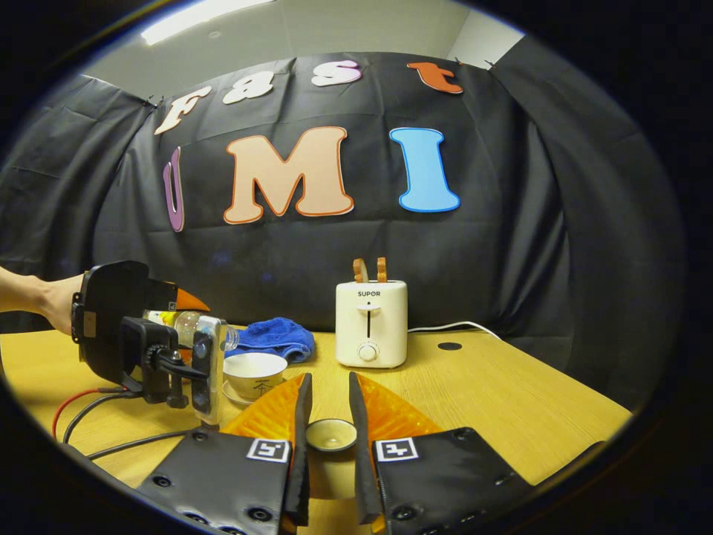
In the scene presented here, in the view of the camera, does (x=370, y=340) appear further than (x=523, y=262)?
No

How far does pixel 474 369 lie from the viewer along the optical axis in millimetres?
346

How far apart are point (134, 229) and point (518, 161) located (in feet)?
4.860

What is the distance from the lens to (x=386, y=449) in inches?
2.25

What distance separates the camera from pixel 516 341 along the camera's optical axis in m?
0.548

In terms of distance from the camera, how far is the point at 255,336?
46.0 centimetres

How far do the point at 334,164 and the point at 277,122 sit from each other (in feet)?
0.960

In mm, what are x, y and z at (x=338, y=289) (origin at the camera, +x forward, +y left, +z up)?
(418, 32, -44)

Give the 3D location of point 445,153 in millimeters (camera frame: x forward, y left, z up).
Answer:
(576, -264, 371)

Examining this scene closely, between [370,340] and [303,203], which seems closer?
[370,340]

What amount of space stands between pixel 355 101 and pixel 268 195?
463 mm

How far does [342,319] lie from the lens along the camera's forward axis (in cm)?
40.4

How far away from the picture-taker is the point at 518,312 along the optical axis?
1.831 ft

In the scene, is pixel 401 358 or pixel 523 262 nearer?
pixel 401 358

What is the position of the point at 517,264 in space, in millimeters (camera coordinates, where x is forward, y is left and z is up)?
(548, -449, 14)

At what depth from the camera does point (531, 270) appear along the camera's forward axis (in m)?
0.539

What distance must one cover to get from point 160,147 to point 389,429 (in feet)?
4.201

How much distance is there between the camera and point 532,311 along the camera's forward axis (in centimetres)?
54.6

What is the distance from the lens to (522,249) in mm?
540

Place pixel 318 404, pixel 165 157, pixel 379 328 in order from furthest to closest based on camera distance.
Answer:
pixel 165 157
pixel 379 328
pixel 318 404

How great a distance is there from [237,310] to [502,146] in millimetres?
1040

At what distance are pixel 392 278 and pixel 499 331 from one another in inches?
14.69

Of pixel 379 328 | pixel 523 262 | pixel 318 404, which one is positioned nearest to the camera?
pixel 318 404
